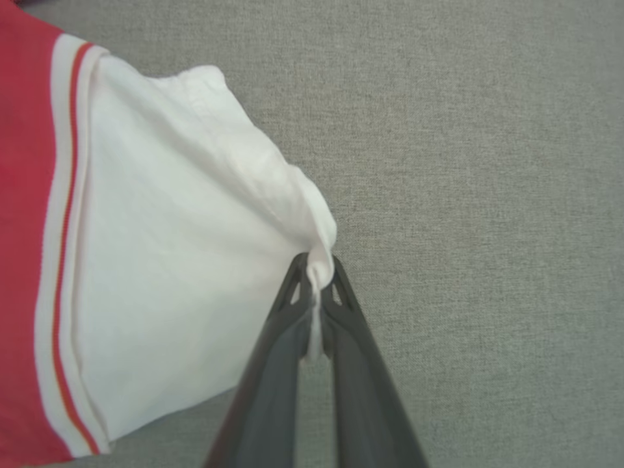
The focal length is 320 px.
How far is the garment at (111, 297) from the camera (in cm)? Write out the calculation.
True size ≈ 16.0 cm
Edge pixels: (111, 57), (111, 439)
Apparent size = 439 − 57 = 382 px
Depth = focal length × true size / apparent size = 320 × 16.0 / 382 = 13.4 cm
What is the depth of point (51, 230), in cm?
12.8
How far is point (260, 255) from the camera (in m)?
0.131
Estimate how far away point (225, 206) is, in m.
0.131
